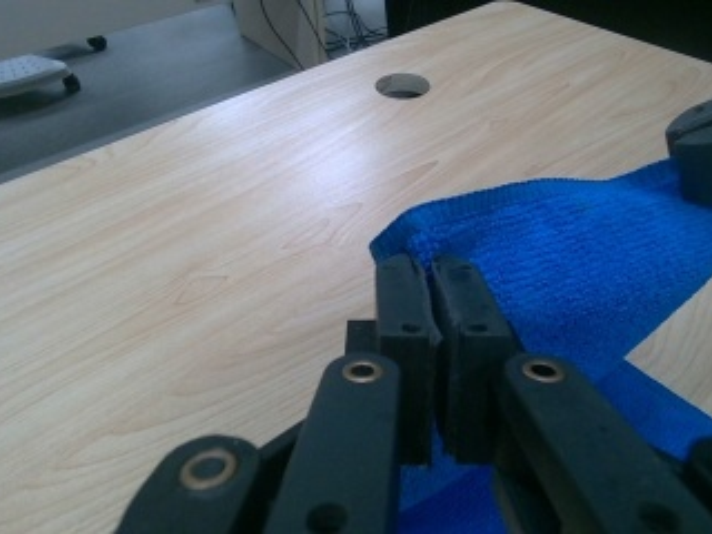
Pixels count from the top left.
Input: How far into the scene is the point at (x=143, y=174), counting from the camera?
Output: Estimated at 13.9 in.
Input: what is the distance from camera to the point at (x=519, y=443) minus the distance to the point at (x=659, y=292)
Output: I'd say -1.9 in.
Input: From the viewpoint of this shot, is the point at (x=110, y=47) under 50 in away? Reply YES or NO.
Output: NO
